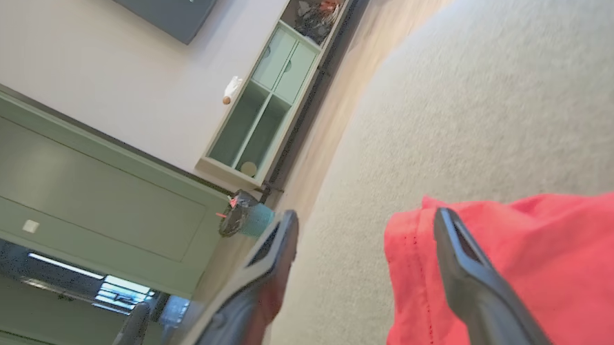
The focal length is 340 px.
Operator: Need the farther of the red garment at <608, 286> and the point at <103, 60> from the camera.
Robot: point at <103, 60>
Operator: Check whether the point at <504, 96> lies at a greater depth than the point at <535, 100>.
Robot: yes
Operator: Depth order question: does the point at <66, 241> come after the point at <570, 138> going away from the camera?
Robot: yes
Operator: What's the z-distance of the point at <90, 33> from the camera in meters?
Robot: 2.179
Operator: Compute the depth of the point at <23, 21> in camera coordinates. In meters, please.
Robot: 2.095
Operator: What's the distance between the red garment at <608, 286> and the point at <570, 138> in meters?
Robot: 0.077
